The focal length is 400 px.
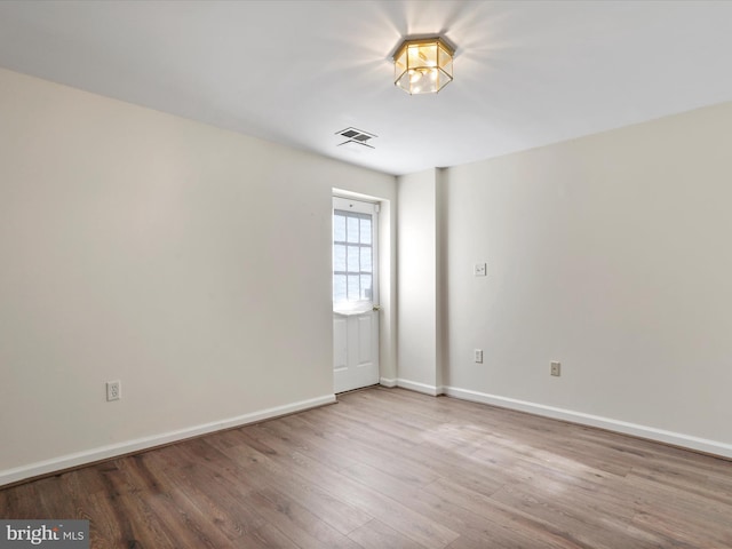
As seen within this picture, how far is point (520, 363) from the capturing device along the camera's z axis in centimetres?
358

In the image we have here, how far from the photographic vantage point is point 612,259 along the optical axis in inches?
121

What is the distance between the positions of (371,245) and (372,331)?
3.10 feet

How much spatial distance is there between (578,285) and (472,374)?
4.23ft

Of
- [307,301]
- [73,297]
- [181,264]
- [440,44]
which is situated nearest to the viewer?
[440,44]

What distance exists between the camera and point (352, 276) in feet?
13.9

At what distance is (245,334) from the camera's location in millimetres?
3211

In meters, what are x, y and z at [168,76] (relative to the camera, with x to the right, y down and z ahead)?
(-1.12, -1.13, 2.30)

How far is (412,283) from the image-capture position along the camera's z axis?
429cm

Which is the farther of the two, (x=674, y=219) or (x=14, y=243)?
(x=674, y=219)

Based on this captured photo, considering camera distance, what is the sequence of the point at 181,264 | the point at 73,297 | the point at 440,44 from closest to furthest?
the point at 440,44 < the point at 73,297 < the point at 181,264

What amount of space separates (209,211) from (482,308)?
8.35 feet

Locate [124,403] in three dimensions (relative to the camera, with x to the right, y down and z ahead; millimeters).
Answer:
(-1562, 831, 2607)

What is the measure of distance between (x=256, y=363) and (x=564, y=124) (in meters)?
2.98

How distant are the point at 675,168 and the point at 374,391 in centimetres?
317

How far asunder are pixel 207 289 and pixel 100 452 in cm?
120

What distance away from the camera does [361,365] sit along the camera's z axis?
4.34 m

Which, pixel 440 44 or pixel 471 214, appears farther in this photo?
pixel 471 214

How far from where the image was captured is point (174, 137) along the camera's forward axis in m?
2.87

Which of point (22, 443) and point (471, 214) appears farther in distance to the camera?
point (471, 214)

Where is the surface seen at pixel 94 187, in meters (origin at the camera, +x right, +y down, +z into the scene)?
(-1.70, -0.55, 2.52)

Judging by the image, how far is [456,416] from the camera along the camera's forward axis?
3.41 metres

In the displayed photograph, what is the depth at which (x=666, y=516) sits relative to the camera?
6.37 ft
